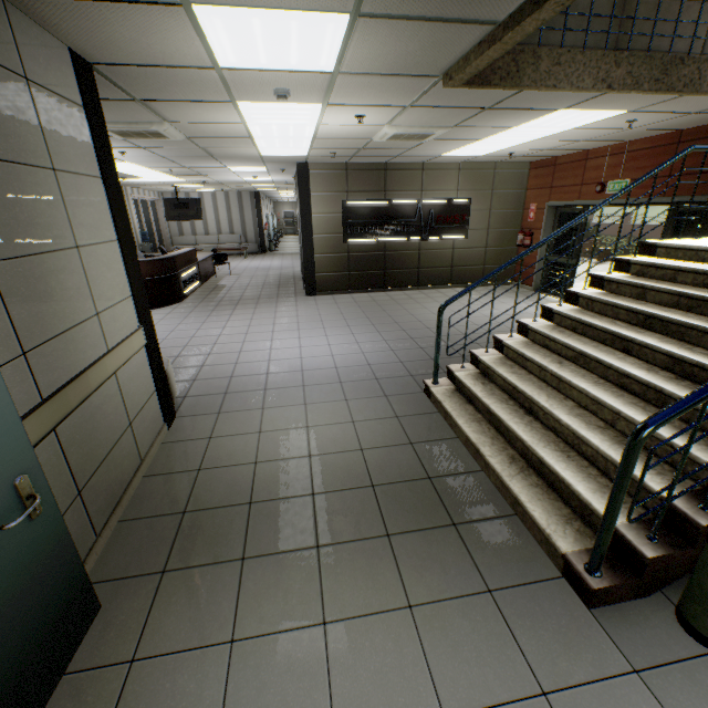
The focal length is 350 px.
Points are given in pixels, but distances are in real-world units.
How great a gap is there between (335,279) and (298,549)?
8106mm

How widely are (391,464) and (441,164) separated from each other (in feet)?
28.2

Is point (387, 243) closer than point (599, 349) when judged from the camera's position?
No

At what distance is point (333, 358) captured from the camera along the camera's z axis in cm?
558

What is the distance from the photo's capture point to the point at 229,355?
580 cm

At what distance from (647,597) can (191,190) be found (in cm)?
2080

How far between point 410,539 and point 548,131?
646 cm

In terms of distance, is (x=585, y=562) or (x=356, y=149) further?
(x=356, y=149)

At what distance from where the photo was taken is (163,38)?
246cm

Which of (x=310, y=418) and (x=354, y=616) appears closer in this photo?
(x=354, y=616)

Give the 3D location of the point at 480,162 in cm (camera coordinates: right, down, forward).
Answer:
(333, -505, 931)

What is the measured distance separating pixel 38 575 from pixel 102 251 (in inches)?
88.7

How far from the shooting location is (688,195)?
19.1ft

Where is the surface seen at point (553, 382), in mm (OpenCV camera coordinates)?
(1925, 272, 3412)

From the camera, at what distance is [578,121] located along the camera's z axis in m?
5.09

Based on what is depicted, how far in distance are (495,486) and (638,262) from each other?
308 centimetres

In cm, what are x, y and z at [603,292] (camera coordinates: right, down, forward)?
(286, -70, 406)

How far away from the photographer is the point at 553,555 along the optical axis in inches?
90.4

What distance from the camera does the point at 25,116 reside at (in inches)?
82.6

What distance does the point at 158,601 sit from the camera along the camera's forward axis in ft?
6.97

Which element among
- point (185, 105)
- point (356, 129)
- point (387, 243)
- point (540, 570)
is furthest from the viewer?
point (387, 243)

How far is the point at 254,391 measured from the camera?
4.62 metres

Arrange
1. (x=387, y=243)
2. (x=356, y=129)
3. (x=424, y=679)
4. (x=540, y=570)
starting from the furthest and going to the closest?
(x=387, y=243), (x=356, y=129), (x=540, y=570), (x=424, y=679)
